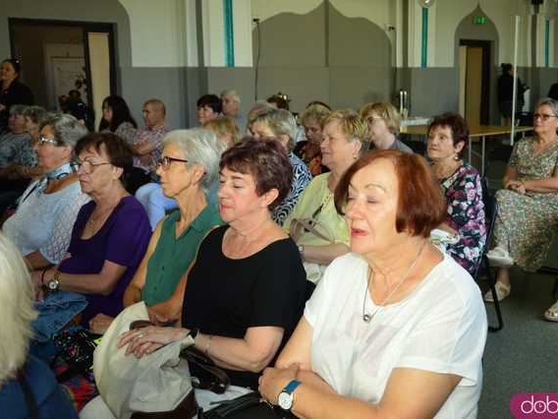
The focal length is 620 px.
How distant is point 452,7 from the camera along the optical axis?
1201 centimetres

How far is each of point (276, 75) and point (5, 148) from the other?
5.37 m

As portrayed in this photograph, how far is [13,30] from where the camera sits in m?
7.83

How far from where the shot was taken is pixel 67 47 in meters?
11.5

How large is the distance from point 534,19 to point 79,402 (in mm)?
12390

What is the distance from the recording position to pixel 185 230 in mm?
2427

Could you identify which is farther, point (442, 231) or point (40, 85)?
point (40, 85)

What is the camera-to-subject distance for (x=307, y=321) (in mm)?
1737

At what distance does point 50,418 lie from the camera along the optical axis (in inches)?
50.7

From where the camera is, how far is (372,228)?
1.59m

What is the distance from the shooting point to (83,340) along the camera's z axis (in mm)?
2206

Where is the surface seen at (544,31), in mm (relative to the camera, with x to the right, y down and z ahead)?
(5312, -3545, 12300)

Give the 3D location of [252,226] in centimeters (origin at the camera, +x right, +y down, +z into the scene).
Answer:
(-9, 6, 209)

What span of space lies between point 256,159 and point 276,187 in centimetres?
12

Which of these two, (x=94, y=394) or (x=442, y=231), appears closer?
(x=94, y=394)

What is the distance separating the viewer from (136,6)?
8.52 meters

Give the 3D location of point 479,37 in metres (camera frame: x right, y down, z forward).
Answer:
(4.17, -3.56, 12.80)

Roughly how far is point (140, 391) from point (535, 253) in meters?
3.44

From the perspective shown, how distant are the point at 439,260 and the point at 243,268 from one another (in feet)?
2.12

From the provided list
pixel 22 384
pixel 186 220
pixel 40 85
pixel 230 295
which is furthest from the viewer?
pixel 40 85

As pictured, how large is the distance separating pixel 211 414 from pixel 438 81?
11265mm

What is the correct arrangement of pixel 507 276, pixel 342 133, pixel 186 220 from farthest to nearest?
pixel 507 276, pixel 342 133, pixel 186 220
